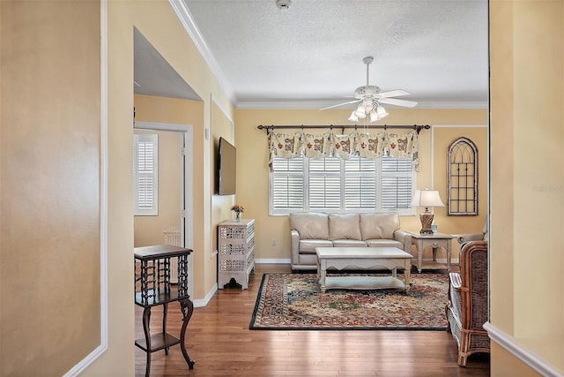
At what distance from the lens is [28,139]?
4.25 feet

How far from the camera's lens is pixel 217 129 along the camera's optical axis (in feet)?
17.2

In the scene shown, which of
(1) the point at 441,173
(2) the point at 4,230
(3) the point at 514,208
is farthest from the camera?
(1) the point at 441,173

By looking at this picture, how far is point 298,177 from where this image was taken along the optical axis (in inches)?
274

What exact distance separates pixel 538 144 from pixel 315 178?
215 inches

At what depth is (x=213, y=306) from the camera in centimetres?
439

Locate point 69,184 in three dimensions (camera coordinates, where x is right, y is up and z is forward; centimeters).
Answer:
(-86, 1, 156)

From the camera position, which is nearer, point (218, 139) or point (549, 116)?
point (549, 116)

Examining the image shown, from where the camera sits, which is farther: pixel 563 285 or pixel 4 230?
pixel 563 285

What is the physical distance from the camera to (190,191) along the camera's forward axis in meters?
4.43

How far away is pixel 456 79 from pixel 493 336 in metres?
4.73

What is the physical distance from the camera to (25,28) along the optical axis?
4.17 ft

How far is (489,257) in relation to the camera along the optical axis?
5.52ft

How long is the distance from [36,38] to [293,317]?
11.0 ft

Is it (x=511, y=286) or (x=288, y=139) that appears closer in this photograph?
(x=511, y=286)

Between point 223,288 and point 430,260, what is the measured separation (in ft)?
12.0

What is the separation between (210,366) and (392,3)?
324cm

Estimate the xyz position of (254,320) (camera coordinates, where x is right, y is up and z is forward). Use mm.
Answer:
(-281, -1328, 3887)

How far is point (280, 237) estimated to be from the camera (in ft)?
22.6

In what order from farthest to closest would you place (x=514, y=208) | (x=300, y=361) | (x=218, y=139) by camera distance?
1. (x=218, y=139)
2. (x=300, y=361)
3. (x=514, y=208)

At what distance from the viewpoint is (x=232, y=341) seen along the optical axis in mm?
3359

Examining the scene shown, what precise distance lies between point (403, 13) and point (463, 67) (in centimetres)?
199

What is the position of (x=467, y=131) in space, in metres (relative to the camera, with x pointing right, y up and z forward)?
(3.30, 1.00, 6.84)
